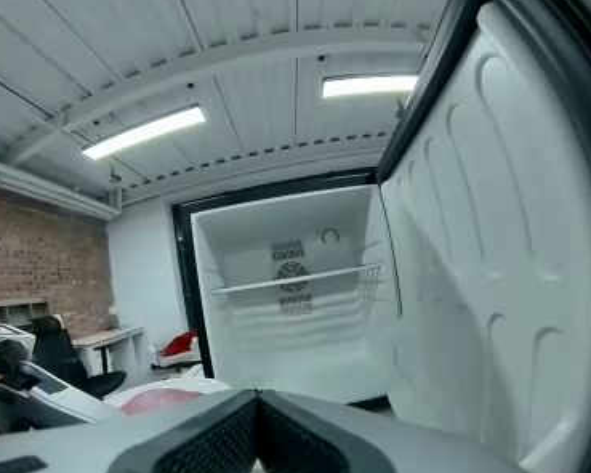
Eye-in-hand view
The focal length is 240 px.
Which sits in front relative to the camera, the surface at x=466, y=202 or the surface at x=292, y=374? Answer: The surface at x=466, y=202.
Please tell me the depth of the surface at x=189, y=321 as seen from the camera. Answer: ~127.1 inches.
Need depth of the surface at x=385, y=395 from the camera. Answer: ~16.6 inches.
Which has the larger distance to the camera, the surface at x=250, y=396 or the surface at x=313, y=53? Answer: The surface at x=313, y=53.
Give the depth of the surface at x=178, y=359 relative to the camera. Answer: ~95.3 inches.
